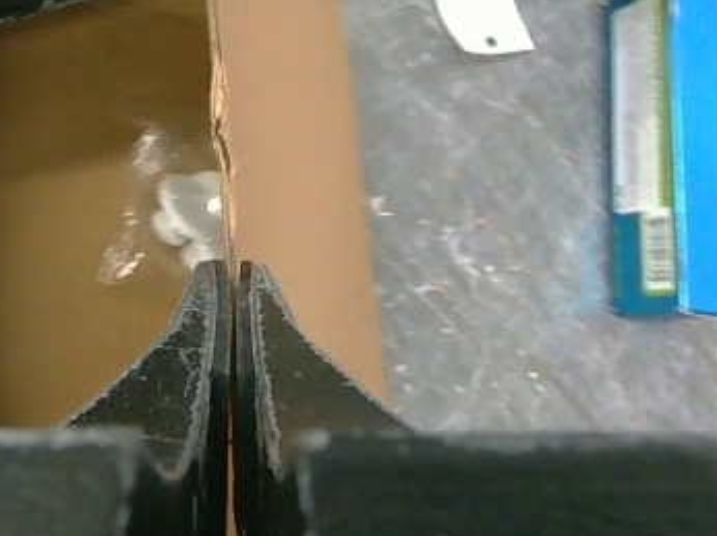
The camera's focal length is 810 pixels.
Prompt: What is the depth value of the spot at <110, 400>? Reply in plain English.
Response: Roughly 8.6 centimetres.

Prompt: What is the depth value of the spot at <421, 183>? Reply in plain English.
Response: Roughly 44.0 centimetres.

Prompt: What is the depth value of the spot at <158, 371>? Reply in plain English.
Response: Roughly 9.5 centimetres.

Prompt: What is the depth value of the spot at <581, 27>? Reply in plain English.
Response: Roughly 49.1 centimetres.

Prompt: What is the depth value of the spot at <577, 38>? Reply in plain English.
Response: Roughly 48.9 centimetres.

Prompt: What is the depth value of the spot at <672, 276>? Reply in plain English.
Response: Roughly 44.2 centimetres.

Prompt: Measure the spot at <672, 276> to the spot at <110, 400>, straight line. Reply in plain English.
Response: 40.2 centimetres

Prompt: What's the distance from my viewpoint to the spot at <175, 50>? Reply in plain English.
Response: Around 34.5 centimetres.

